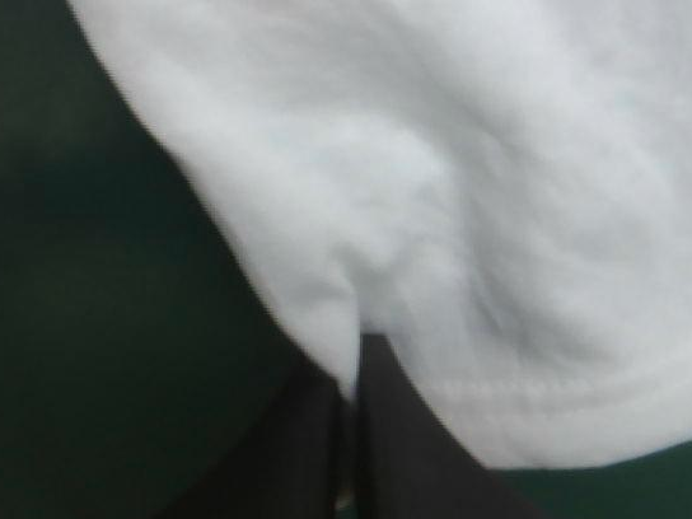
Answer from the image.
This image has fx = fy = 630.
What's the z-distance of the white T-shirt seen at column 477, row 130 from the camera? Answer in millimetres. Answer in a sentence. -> Looking through the camera, the white T-shirt seen at column 477, row 130 is about 108 millimeters away.
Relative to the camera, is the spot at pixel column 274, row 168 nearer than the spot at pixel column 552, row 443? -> Yes
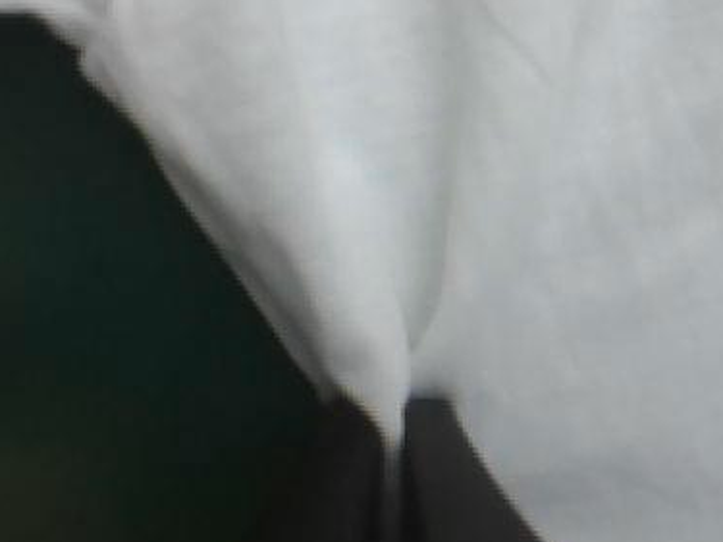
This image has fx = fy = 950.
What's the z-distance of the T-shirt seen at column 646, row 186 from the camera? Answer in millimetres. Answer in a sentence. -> Looking through the camera, the T-shirt seen at column 646, row 186 is about 119 millimeters away.
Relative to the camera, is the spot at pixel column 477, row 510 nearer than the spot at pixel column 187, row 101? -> Yes
